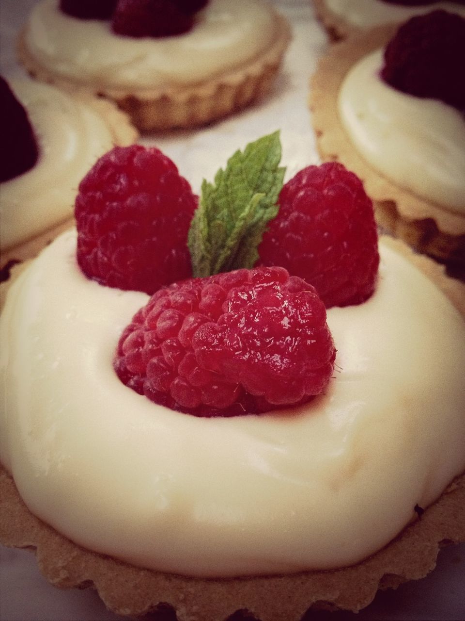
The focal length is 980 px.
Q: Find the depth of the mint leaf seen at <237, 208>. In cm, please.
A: 14.5
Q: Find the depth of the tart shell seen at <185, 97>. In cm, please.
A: 23.0
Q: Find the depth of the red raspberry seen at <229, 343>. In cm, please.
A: 12.9
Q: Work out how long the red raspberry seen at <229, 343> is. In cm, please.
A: 2.9
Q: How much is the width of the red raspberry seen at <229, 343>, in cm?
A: 1.9
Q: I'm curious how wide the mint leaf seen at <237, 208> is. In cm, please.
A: 1.1
